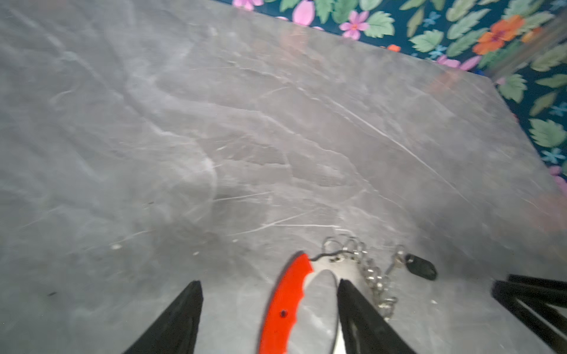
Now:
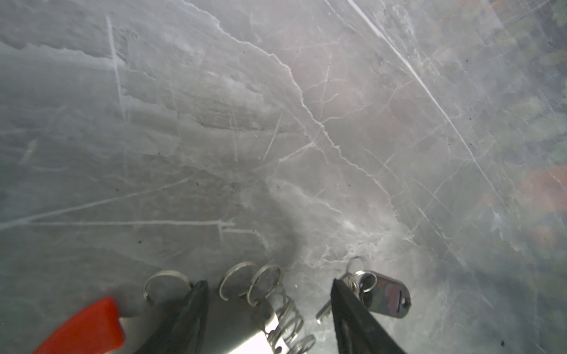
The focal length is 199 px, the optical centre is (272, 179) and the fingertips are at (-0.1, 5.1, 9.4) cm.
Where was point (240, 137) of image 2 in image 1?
[334, 189]
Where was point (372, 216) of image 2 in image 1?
[402, 224]
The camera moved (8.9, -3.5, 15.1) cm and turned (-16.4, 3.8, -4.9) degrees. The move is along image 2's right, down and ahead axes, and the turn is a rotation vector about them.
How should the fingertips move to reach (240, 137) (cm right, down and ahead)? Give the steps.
Same point in image 1: (334, 189)
Lens distortion: small
Without the rotation = (334, 189) rotated by (16.4, -3.8, 4.9) degrees = (322, 136)
Parallax in x = 322 - 240 = 82 px
Pixels from centre = 322 - 272 = 50 px
Depth = (focal length · move right - pixels from centre · move ahead) / parallax = (199 · 8.9 - 50 · 15.1) / 82 = (1771.1 - 755) / 82 = 1016.1 / 82 = 12.4 cm
Right of the camera ≈ -1.9 cm
Down from the camera ≈ -2.5 cm
Offset = (right, down, depth) - fingertips = (-1.9, -2.5, 12.4) - (-0.1, 5.1, 9.4) = (-1.8, -7.6, 3.0) cm
Is that point where the fingertips would close? no
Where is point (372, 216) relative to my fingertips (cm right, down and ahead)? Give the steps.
Same point in image 1: (402, 224)
Lens distortion: small
Without the rotation = (402, 224) rotated by (16.4, -3.8, 4.9) degrees = (379, 175)
Parallax in y = 175 - 216 = -41 px
Pixels from centre = 175 - 179 = -4 px
Depth = (focal length · move down - pixels from centre · move ahead) / parallax = (199 · (-3.5) - (-4) · 15.1) / (-41) = (-696.5 - (-60.4)) / (-41) = -636.1 / (-41) = 15.5 cm
Right of the camera ≈ 7.9 cm
Down from the camera ≈ 2.7 cm
Offset = (right, down, depth) - fingertips = (7.9, 2.7, 15.5) - (-0.1, 5.1, 9.4) = (8.0, -2.4, 6.1) cm
Is that point where the fingertips would close? no
